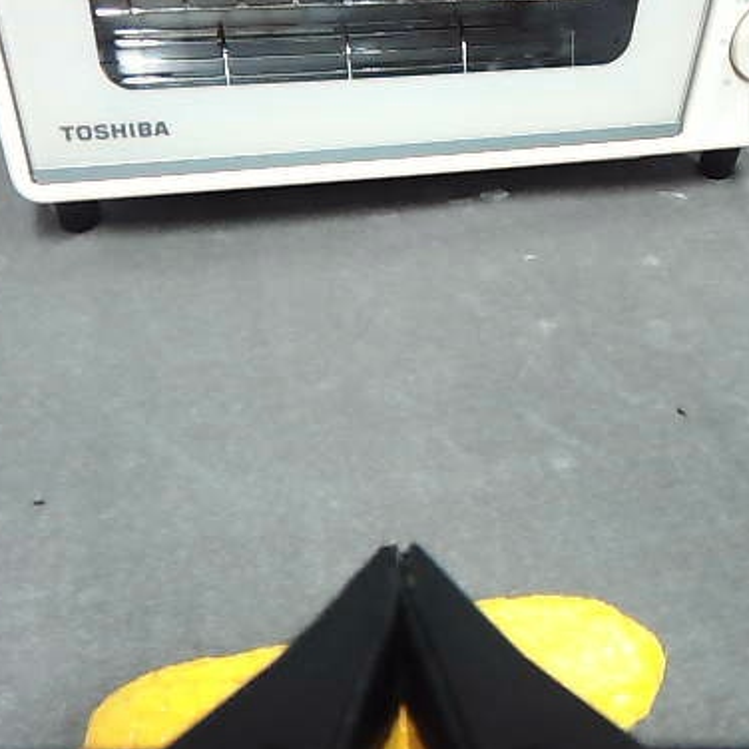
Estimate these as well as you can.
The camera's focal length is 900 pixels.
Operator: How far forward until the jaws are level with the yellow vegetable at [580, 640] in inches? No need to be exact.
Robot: That'd be 3 in.
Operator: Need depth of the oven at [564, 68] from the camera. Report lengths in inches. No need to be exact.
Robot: Approximately 16 in.
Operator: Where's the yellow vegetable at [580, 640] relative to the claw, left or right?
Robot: Going by the photo, right.
